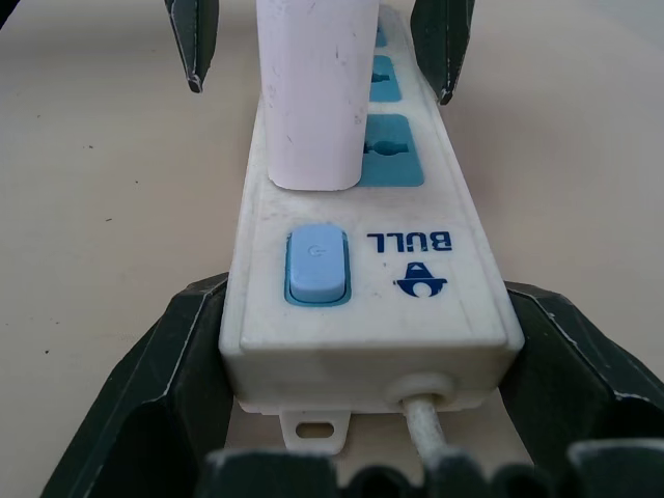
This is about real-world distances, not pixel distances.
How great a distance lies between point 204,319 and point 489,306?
0.169ft

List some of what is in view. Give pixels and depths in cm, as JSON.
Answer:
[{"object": "power strip", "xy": [363, 302], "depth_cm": 7.7}]

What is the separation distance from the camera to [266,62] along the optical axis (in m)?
0.079

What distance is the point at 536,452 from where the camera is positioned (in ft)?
0.233

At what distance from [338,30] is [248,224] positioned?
0.042 m

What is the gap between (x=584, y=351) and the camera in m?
0.063

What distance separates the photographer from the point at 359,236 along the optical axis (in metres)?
0.087

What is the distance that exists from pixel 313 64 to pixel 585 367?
0.070 meters

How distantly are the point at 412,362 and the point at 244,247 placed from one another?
0.040 metres

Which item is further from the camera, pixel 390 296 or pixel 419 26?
pixel 419 26

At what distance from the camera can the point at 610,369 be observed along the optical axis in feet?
0.199

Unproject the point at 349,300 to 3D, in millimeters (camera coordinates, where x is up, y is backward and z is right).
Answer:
(-10, -77, 4)

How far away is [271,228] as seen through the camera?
88mm

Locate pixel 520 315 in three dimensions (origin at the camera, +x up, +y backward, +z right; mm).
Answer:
(-13, -78, 37)

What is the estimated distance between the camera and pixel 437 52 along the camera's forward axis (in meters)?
0.128

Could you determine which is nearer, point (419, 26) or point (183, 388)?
point (183, 388)

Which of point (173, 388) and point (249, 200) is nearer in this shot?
point (173, 388)

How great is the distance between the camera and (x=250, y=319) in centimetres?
7.3
